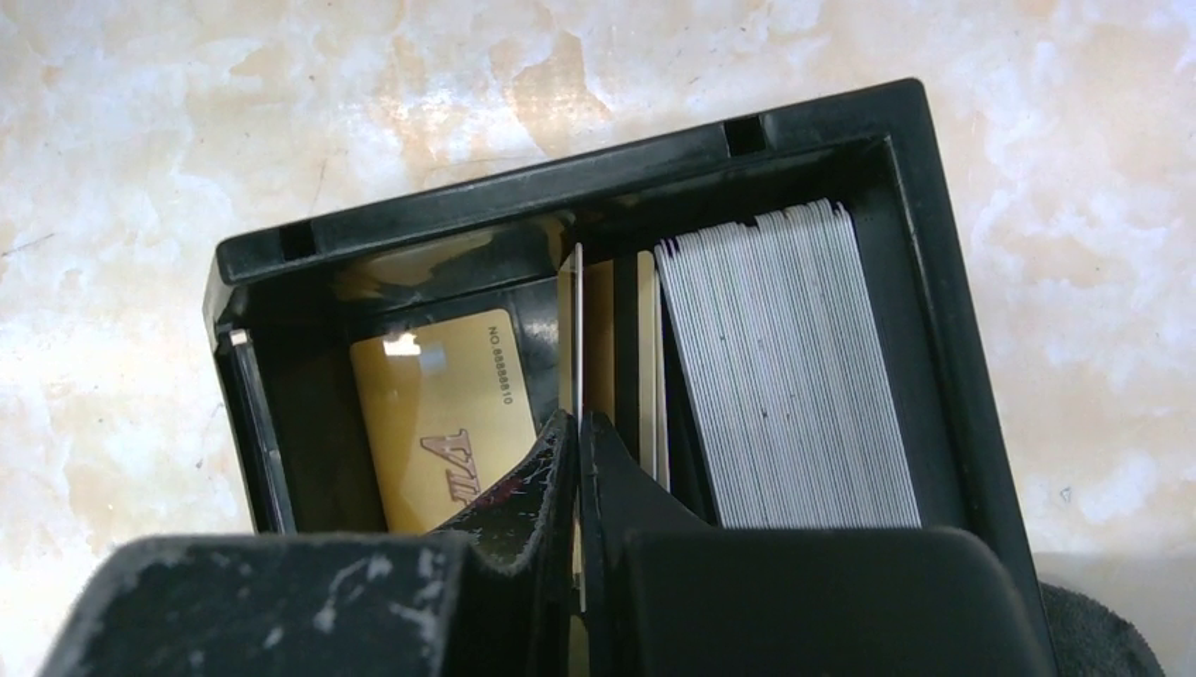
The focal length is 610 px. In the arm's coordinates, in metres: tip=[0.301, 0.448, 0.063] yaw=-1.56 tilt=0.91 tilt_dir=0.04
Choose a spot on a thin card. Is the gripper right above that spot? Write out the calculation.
Thin card: pixel (576, 318)
Spot straight below the gripper: (589, 412)
Offset right in the image ≈ -0.003 m
Offset up in the image ≈ 0.026 m
Image right, in the arm's axes = (cos(yaw), sin(yaw)) = (cos(-1.56), sin(-1.56)) = (0.011, -1.000)
Image up, in the arm's axes = (-sin(yaw), cos(yaw)) = (1.000, 0.011)
Move = offset right · image right + offset up · image up = -0.003 · (0.011, -1.000) + 0.026 · (1.000, 0.011) = (0.026, 0.003) m
New position = tip + move = (0.301, 0.448) + (0.026, 0.003) = (0.327, 0.451) m
Length of the move = √(0.026² + 0.003²) = 0.026 m
Lined up (within 0.02 m)? 0.026 ≥ 0.02, so no
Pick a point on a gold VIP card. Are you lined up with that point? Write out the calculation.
Gold VIP card: pixel (444, 416)
Spot straight below the gripper: (589, 412)
Offset right in the image ≈ -0.047 m
Offset up in the image ≈ -0.002 m
Image right, in the arm's axes = (cos(yaw), sin(yaw)) = (cos(-1.56), sin(-1.56)) = (0.011, -1.000)
Image up, in the arm's axes = (-sin(yaw), cos(yaw)) = (1.000, 0.011)
Move = offset right · image right + offset up · image up = -0.047 · (0.011, -1.000) + (-0.002) · (1.000, 0.011) = (-0.003, 0.047) m
New position = tip + move = (0.301, 0.448) + (-0.003, 0.047) = (0.298, 0.495) m
Length of the move = √((-0.003)² + 0.047²) = 0.047 m
Lined up (within 0.02 m)? 0.047 ≥ 0.02, so no
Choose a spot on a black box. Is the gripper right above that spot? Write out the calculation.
Black box: pixel (566, 177)
Spot straight below the gripper: (589, 412)
Offset right in the image ≈ -0.002 m
Offset up in the image ≈ 0.051 m
Image right, in the arm's axes = (cos(yaw), sin(yaw)) = (cos(-1.56), sin(-1.56)) = (0.011, -1.000)
Image up, in the arm's axes = (-sin(yaw), cos(yaw)) = (1.000, 0.011)
Move = offset right · image right + offset up · image up = -0.002 · (0.011, -1.000) + 0.051 · (1.000, 0.011) = (0.051, 0.003) m
New position = tip + move = (0.301, 0.448) + (0.051, 0.003) = (0.352, 0.451) m
Length of the move = √(0.051² + 0.003²) = 0.051 m
Lined up (within 0.02 m)? 0.051 ≥ 0.02, so no
